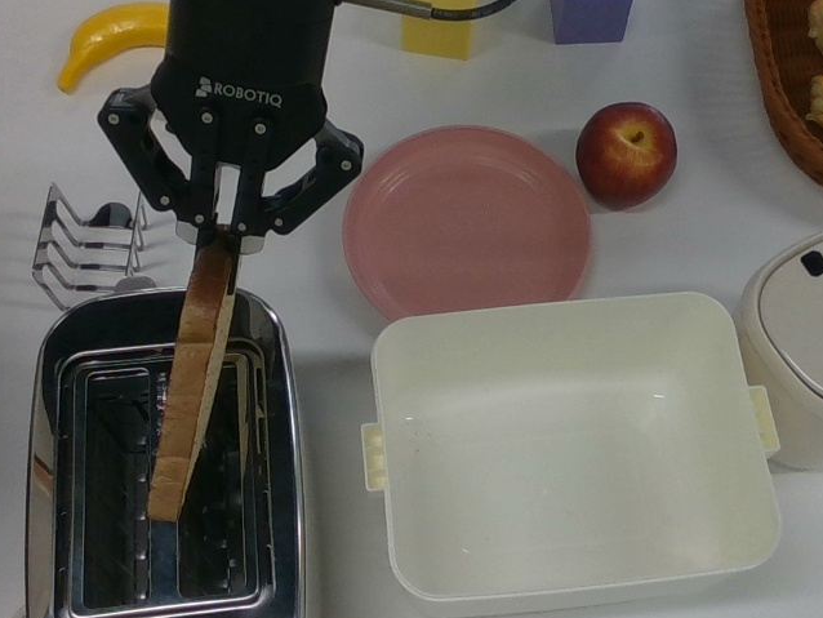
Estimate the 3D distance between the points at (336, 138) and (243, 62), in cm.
7.1
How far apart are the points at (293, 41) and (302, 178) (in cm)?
8.8
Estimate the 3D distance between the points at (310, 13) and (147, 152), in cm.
11.3
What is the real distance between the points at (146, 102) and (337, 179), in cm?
9.8
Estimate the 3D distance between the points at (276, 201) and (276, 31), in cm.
10.7
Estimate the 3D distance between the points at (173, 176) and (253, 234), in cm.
5.1
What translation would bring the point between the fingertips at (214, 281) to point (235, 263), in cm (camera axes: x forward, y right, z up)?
-1.8, 1.4, 0.9
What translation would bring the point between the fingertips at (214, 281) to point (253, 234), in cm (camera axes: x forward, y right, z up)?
-2.9, 2.5, 2.4
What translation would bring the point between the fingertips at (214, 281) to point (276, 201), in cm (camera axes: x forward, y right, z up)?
-2.5, 3.6, 4.1
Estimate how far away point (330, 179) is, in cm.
56.7
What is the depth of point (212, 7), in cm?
49.9
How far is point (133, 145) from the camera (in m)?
0.56
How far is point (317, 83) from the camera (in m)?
0.54
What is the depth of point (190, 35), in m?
0.51
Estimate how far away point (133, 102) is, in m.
0.55
